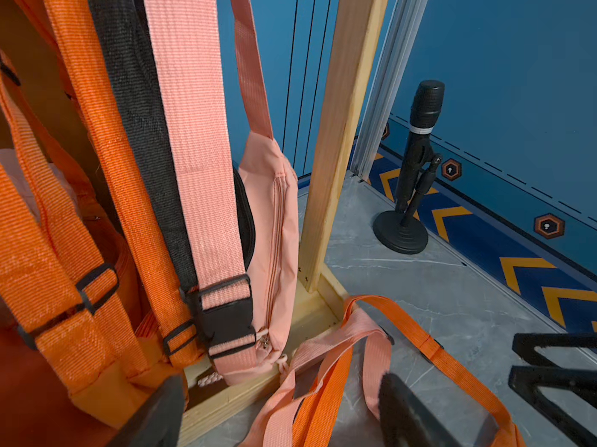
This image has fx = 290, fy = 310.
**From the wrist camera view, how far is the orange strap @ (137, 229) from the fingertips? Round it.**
roughly 16 centimeters

